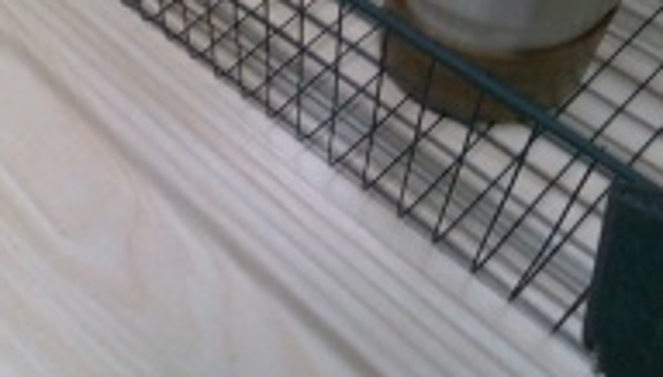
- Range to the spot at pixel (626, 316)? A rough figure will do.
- approx. 0.10 metres
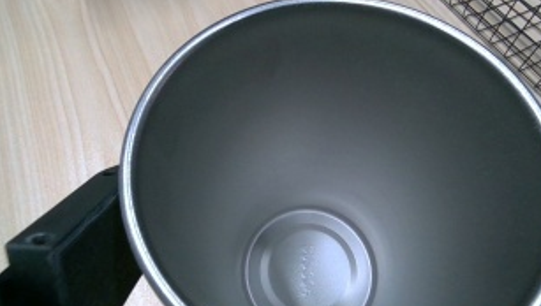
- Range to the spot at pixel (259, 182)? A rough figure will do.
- approx. 0.11 metres
